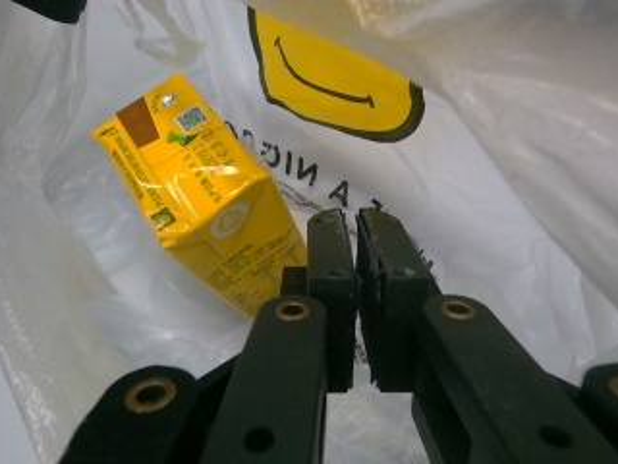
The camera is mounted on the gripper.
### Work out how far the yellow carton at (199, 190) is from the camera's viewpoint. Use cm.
Approx. 13 centimeters.

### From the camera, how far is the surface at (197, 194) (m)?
Approx. 0.13 meters.

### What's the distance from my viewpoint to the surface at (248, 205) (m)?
Approx. 0.14 meters.

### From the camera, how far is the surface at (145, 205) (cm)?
Approx. 13 centimeters.

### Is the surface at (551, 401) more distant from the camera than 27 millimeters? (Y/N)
Y.

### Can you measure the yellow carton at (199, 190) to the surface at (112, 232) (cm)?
Approx. 16 centimeters.

